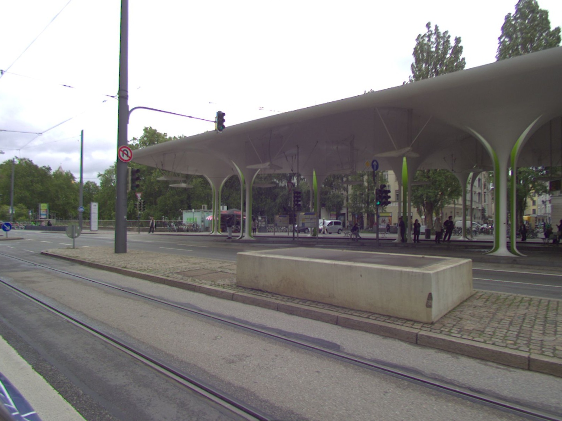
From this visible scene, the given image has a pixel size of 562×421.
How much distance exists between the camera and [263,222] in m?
47.2

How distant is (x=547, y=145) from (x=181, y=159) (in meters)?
30.3

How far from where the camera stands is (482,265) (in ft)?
41.0

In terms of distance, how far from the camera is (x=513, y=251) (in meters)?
15.5

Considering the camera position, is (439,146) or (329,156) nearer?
(439,146)

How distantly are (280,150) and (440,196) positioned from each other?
29494 millimetres

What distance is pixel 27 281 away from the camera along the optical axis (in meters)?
7.93

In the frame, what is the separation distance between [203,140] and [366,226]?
40.3 metres

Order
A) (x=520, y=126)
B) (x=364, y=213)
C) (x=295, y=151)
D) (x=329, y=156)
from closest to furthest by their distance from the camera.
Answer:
1. (x=520, y=126)
2. (x=295, y=151)
3. (x=329, y=156)
4. (x=364, y=213)

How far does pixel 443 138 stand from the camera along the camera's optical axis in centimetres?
2180

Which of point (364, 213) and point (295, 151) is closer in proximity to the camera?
point (295, 151)

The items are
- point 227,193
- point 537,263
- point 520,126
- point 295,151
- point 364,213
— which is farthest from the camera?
point 227,193

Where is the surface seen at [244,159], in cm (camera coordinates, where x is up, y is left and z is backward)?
(351, 256, -2468)

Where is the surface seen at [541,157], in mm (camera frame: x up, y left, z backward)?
(4312, -21804, -29525)

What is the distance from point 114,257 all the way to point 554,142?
103 ft

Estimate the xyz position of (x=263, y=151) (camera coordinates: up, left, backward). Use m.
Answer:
(3.99, 1.23, -24.04)

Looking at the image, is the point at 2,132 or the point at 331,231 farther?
the point at 331,231

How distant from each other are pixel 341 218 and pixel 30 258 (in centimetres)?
6561

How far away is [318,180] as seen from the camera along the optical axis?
32.7 m

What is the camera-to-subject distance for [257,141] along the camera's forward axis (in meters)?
22.6

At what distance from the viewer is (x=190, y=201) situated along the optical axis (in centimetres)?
7488

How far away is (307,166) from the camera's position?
31536mm

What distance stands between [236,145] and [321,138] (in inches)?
236
